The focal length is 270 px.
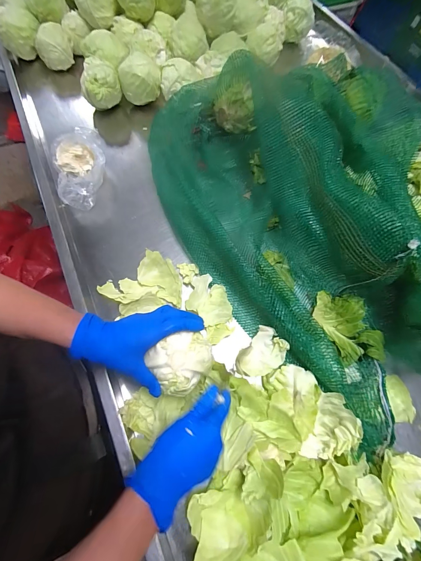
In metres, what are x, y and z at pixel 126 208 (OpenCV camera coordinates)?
(-0.203, -0.174, 0.644)

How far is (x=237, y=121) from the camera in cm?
69.6

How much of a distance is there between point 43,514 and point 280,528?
319mm

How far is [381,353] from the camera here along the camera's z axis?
0.466 meters

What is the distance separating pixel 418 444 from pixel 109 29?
1228 millimetres

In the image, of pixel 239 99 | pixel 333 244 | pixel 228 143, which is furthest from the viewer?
pixel 228 143

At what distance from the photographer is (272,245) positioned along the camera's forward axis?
1.976 ft

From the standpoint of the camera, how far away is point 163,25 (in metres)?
0.808

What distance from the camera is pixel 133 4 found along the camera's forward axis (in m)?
0.723

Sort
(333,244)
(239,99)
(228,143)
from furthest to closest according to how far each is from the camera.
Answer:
(228,143)
(239,99)
(333,244)

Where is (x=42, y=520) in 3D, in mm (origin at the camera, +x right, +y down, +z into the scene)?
(-194, 277, 307)

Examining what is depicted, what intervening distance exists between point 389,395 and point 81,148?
831mm

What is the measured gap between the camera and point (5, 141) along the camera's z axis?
1.660m

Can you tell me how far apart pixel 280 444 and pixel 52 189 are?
0.707 meters

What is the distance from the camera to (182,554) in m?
0.385

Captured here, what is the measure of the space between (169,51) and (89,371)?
2.986 ft

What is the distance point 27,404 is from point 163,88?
789mm

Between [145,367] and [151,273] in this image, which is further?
[151,273]

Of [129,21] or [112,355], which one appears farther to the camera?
[129,21]

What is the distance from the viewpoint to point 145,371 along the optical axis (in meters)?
0.378

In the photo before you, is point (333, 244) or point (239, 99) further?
point (239, 99)

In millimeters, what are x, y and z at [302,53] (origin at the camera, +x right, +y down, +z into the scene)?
(322, -799, 935)

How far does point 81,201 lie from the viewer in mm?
591
